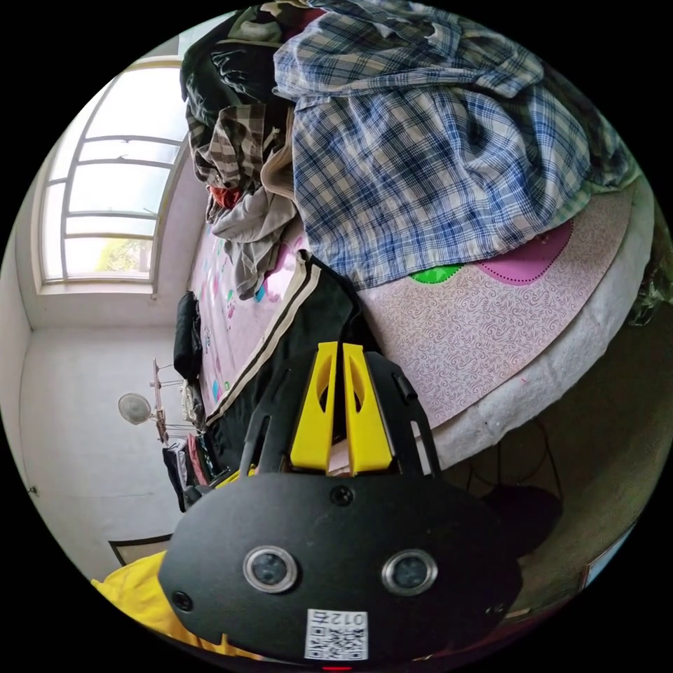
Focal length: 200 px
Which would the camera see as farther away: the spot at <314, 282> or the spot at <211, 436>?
The spot at <211, 436> is further away.
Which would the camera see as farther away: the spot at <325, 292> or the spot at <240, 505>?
The spot at <325, 292> is further away.
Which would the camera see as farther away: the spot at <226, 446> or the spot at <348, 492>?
The spot at <226, 446> is further away.
